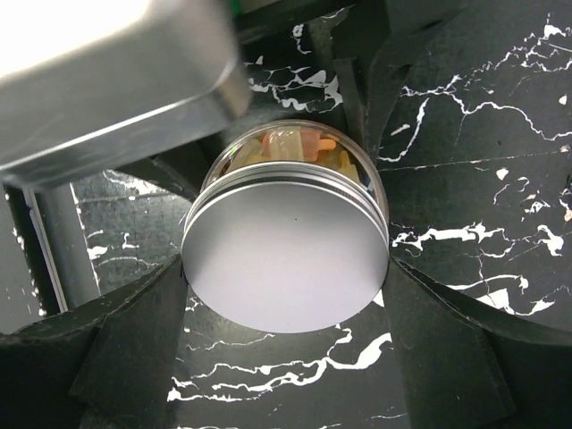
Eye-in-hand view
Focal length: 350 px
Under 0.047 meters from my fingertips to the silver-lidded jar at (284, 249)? Yes.
